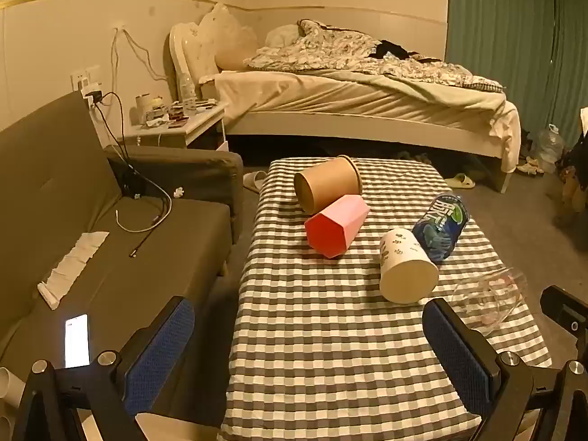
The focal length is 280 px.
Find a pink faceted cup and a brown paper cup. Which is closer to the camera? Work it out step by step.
Pink faceted cup: at (338, 225), depth ≈ 35.2 cm
Brown paper cup: at (327, 182), depth ≈ 42.7 cm
Depths: 35.2 < 42.7
Closer: pink faceted cup
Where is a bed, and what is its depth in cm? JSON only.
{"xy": [363, 100], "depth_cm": 137.6}
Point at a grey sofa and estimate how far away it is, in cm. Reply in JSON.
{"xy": [69, 227], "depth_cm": 64.5}
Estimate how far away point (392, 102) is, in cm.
135.8
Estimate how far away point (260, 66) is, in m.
1.445
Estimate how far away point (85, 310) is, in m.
0.488
